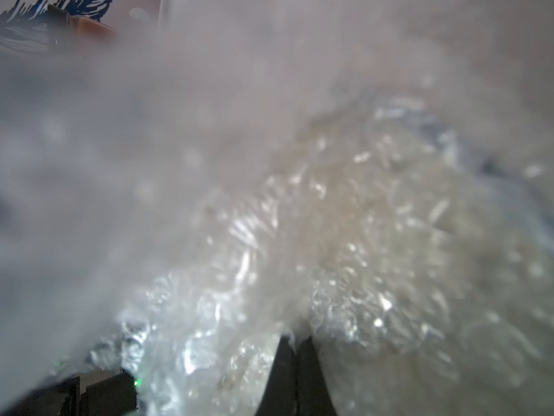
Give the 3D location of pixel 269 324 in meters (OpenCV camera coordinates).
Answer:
(-0.003, 0.051, 0.110)

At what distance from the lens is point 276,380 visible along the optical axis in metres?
0.068

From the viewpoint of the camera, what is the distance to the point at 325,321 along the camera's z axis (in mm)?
93

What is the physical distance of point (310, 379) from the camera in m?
0.067

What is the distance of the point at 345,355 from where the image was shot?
0.287 feet

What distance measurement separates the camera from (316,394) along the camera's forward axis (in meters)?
0.062

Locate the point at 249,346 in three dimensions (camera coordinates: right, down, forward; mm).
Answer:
(-13, 62, 115)

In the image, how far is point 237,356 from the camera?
119 mm

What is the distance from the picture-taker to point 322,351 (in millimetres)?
92

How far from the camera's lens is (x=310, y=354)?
0.076 m

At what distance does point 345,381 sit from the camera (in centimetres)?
8.8

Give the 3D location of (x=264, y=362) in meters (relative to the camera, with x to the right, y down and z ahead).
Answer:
(-0.005, 0.066, 0.108)
